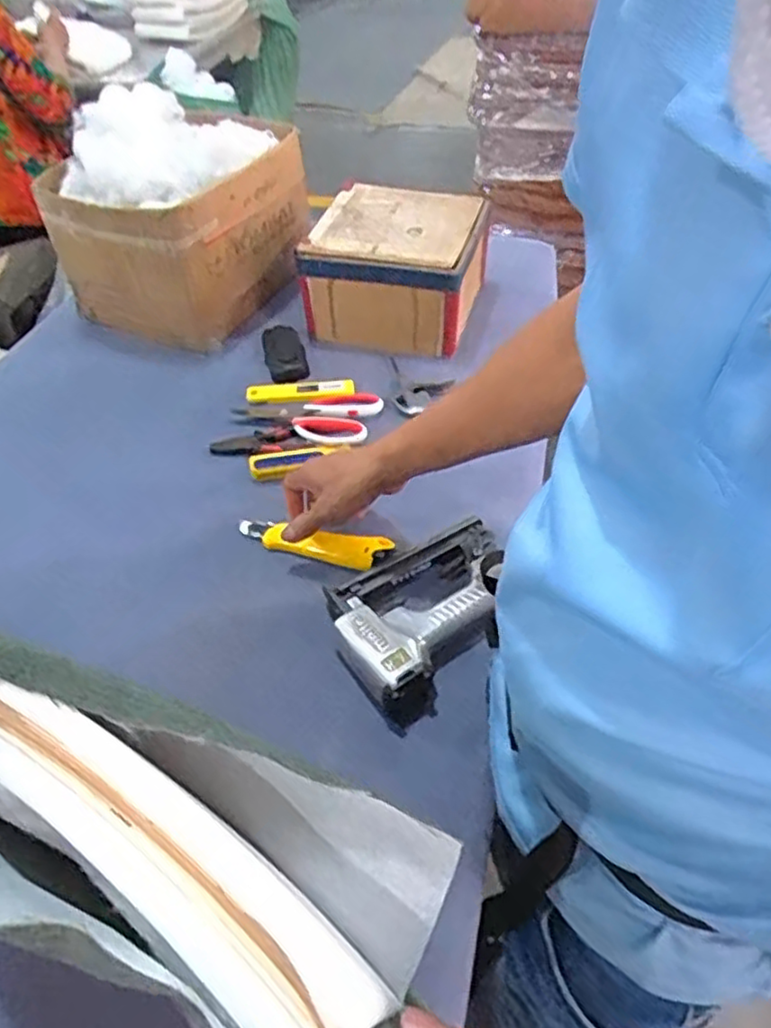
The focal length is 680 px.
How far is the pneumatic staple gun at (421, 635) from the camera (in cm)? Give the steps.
Edge pixels: (339, 652), (502, 560)
Real span across the line of sight ~ 17.0 cm
Span in the image = sqrt((502 - 339)**2 + (652 - 560)**2) = 187 px
Distance from the camera = focal length * real span / span in the image = 680 * 17.0 / 187 = 61.8 cm
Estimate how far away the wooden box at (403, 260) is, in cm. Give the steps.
Edge pixels: (295, 260), (486, 260)
Real span across the line of sight ~ 26.2 cm
Span in the image = 486 - 295 = 191 px
Distance from the camera = focal length * real span / span in the image = 680 * 26.2 / 191 = 93.3 cm
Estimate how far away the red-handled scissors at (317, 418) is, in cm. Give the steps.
Edge pixels: (241, 422), (384, 406)
Real span across the line of sight ~ 17.3 cm
Span in the image = sqrt((384 - 241)**2 + (422 - 406)**2) = 144 px
Distance from the camera = focal length * real span / span in the image = 680 * 17.3 / 144 = 81.7 cm
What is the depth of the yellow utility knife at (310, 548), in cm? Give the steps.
Edge pixels: (238, 531), (393, 552)
Real span across the line of sight ~ 15.6 cm
Span in the image = sqrt((393 - 238)**2 + (552 - 531)**2) = 156 px
Distance from the camera = focal length * real span / span in the image = 680 * 15.6 / 156 = 68.0 cm
